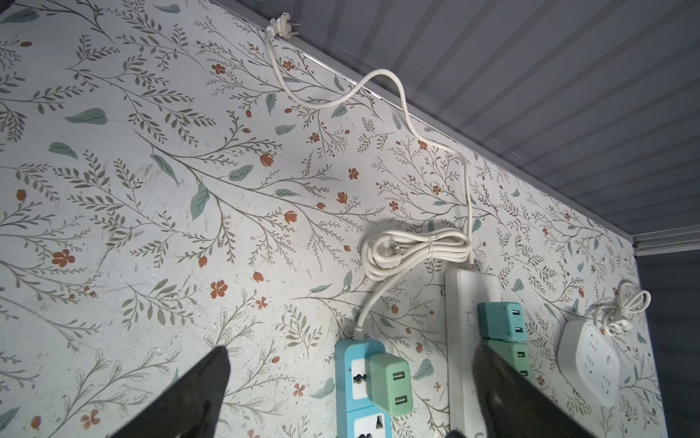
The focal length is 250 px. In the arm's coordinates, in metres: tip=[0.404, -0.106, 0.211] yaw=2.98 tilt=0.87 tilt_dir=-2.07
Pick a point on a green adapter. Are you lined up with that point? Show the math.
Green adapter: at (390, 393)
Spot straight below the gripper: (282, 329)
Offset right in the image ≈ 0.087 m
Offset up in the image ≈ -0.048 m
Image right, in the arm's axes = (cos(yaw), sin(yaw)) = (cos(2.98), sin(2.98)) = (-0.987, 0.161)
Image up, in the arm's axes = (-sin(yaw), cos(yaw)) = (-0.161, -0.987)
Move = offset right × image right + offset up × image up = 0.087 × (-0.987, 0.161) + (-0.048) × (-0.161, -0.987) = (-0.078, 0.061) m
New position = tip + move = (0.404, -0.106) + (-0.078, 0.061) = (0.326, -0.045) m
Distance to move = √((-0.078)² + 0.061²) = 0.099 m
Lined up (within 0.02 m)? 0.099 ≥ 0.02, so no
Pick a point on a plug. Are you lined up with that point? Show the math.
Plug: at (501, 317)
Spot straight below the gripper: (282, 329)
Offset right in the image ≈ 0.251 m
Offset up in the image ≈ 0.008 m
Image right, in the arm's axes = (cos(yaw), sin(yaw)) = (cos(2.98), sin(2.98)) = (-0.987, 0.161)
Image up, in the arm's axes = (-sin(yaw), cos(yaw)) = (-0.161, -0.987)
Move = offset right × image right + offset up × image up = 0.251 × (-0.987, 0.161) + 0.008 × (-0.161, -0.987) = (-0.249, 0.033) m
New position = tip + move = (0.404, -0.106) + (-0.249, 0.033) = (0.155, -0.073) m
Distance to move = √((-0.249)² + 0.033²) = 0.251 m
Lined up (within 0.02 m)? 0.251 ≥ 0.02, so no
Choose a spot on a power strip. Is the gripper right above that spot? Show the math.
Power strip: at (472, 288)
Spot straight below the gripper: (282, 329)
Offset right in the image ≈ 0.248 m
Offset up in the image ≈ 0.044 m
Image right, in the arm's axes = (cos(yaw), sin(yaw)) = (cos(2.98), sin(2.98)) = (-0.987, 0.161)
Image up, in the arm's axes = (-sin(yaw), cos(yaw)) = (-0.161, -0.987)
Move = offset right × image right + offset up × image up = 0.248 × (-0.987, 0.161) + 0.044 × (-0.161, -0.987) = (-0.252, -0.003) m
New position = tip + move = (0.404, -0.106) + (-0.252, -0.003) = (0.152, -0.109) m
Distance to move = √((-0.252)² + (-0.003)²) = 0.252 m
Lined up (within 0.02 m)? 0.252 ≥ 0.02, so no
